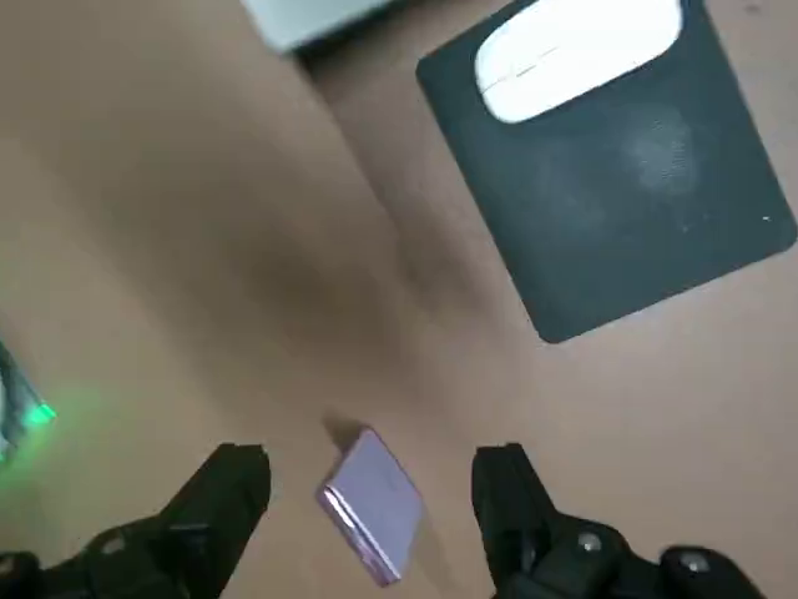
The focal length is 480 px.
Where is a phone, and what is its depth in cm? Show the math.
Position in the image: (374, 503)
Endpoints: (340, 456), (409, 553)
Size in pixels = sqrt((409 - 340)^2 + (553 - 456)^2) = 119 px
Real size ≈ 7.8 cm
Distance = focal length * real size / size in pixels = 480 * 7.8 / 119 = 31.5 cm
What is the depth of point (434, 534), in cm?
37.7
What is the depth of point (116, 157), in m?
0.37
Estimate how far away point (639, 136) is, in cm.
29.2
